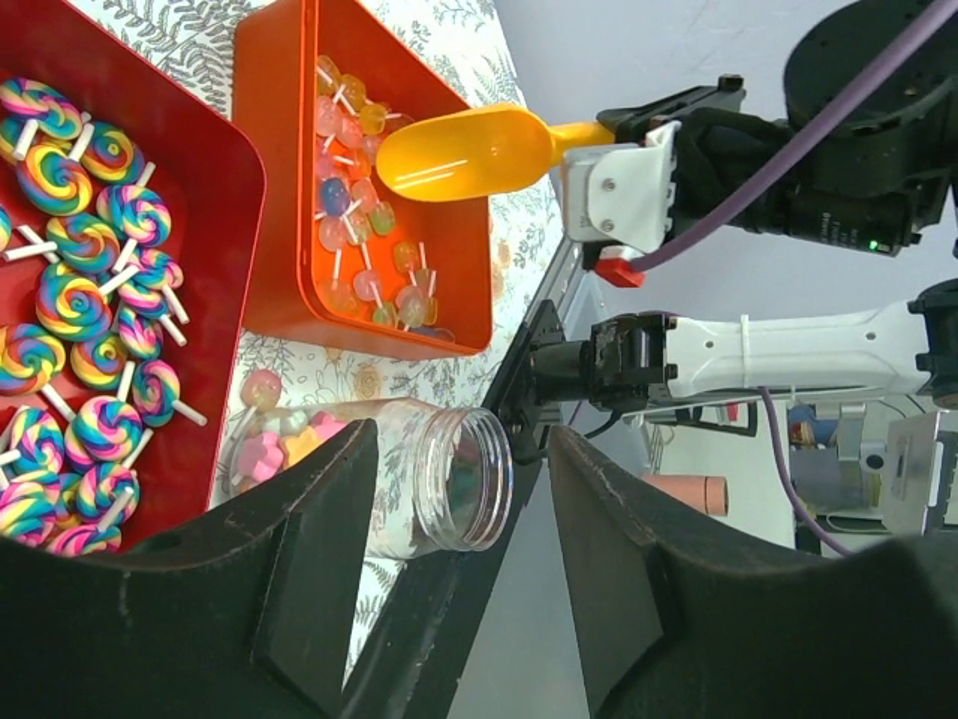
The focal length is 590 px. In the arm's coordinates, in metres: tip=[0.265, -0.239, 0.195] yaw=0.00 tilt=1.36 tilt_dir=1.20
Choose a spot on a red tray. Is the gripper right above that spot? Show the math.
Red tray: at (211, 179)
Spot straight below the gripper: (109, 462)
Error right in the picture ≈ 0.014 m
Error up in the picture ≈ 0.128 m
Picture right, in the arm's axes = (cos(yaw), sin(yaw)) = (cos(0.00), sin(0.00)) = (1.000, 0.000)
Picture up, in the arm's axes = (-sin(yaw), cos(yaw)) = (0.000, 1.000)
Move = error right * picture right + error up * picture up = 0.014 * (1.000, 0.000) + 0.128 * (0.000, 1.000) = (0.014, 0.128) m
Target = tip + move = (0.265, -0.239) + (0.014, 0.128) = (0.279, -0.111) m
Distance to move = sqrt(0.014^2 + 0.128^2) = 0.129 m
Lined up (within 0.02 m)? 0.129 >= 0.02, so no
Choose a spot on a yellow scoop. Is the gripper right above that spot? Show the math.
Yellow scoop: at (484, 150)
Spot straight below the gripper: (109, 462)
Error right in the picture ≈ 0.183 m
Error up in the picture ≈ 0.230 m
Picture right, in the arm's axes = (cos(yaw), sin(yaw)) = (cos(0.00), sin(0.00)) = (1.000, 0.000)
Picture up, in the arm's axes = (-sin(yaw), cos(yaw)) = (0.000, 1.000)
Move = error right * picture right + error up * picture up = 0.183 * (1.000, 0.000) + 0.230 * (0.000, 1.000) = (0.183, 0.230) m
Target = tip + move = (0.265, -0.239) + (0.183, 0.230) = (0.448, -0.009) m
Distance to move = sqrt(0.183^2 + 0.230^2) = 0.294 m
Lined up (within 0.02 m)? 0.294 >= 0.02, so no
